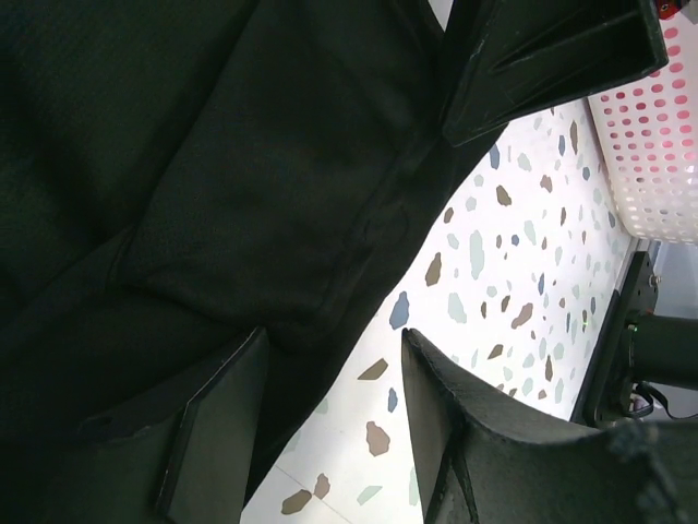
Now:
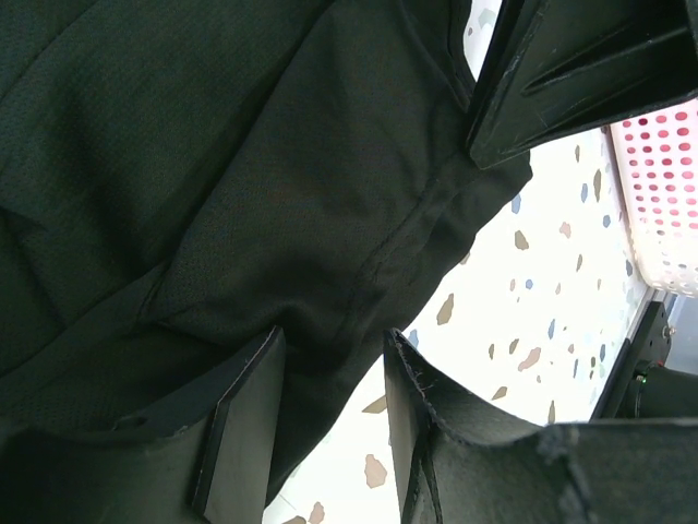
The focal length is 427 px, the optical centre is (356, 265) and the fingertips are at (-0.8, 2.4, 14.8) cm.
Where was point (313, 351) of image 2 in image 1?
[301, 316]
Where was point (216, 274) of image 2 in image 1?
[192, 233]
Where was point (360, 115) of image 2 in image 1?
[333, 64]
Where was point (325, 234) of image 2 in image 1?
[311, 190]
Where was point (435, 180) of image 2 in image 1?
[412, 133]
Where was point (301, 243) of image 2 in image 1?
[284, 201]
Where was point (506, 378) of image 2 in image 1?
[501, 336]
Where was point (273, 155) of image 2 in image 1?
[245, 105]
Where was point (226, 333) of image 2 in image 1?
[206, 298]
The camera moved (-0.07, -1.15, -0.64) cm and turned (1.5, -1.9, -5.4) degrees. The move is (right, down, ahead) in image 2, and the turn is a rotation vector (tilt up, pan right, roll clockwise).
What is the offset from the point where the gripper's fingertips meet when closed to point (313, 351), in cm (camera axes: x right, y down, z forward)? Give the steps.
Same point in image 1: (301, 316)
Lens distortion: small
Corrected for the turn = (301, 316) rotated by (-1.5, 1.9, 5.4) degrees = (310, 322)
Parallax in y = 322 - 351 = -29 px
Pixels from centre = 322 - 265 = 57 px
Depth = (focal length * move down - pixels from centre * move ahead) / parallax = (427 * (-1.15) - 57 * (-0.64)) / (-29) = (-491.05 - (-36.48)) / (-29) = -454.57 / (-29) = 15.7 cm
Right of the camera = (x - centre x) * depth / focal length = (313 - 356) * 15.7 / 427 = -1.6 cm
Down from the camera = (y - centre y) * depth / focal length = (351 - 265) * 15.7 / 427 = 3.2 cm
From the fingertips = (right, down, depth) - fingertips = (-1.6, 3.2, 15.7) - (-0.8, 2.4, 14.8) = (-0.8, 0.8, 0.9) cm
Between the fingers? maybe
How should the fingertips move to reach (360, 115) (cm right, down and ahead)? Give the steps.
Same point in image 1: (333, 64)
Lens distortion: small
Corrected for the turn = (333, 64) rotated by (-1.5, 1.9, 5.4) degrees = (366, 77)
Parallax in y = 77 - 115 = -38 px
Pixels from centre = 77 - 265 = -188 px
Depth = (focal length * move down - pixels from centre * move ahead) / parallax = (427 * (-1.15) - (-188) * (-0.64)) / (-38) = (-491.05 - 120.32) / (-38) = -611.37 / (-38) = 16.1 cm
Right of the camera = (x - centre x) * depth / focal length = (360 - 356) * 16.1 / 427 = 0.2 cm
Down from the camera = (y - centre y) * depth / focal length = (115 - 265) * 16.1 / 427 = -5.7 cm
From the fingertips = (right, down, depth) - fingertips = (0.2, -5.7, 16.1) - (-0.8, 2.4, 14.8) = (1.0, -8.1, 1.3) cm
Between the fingers? no
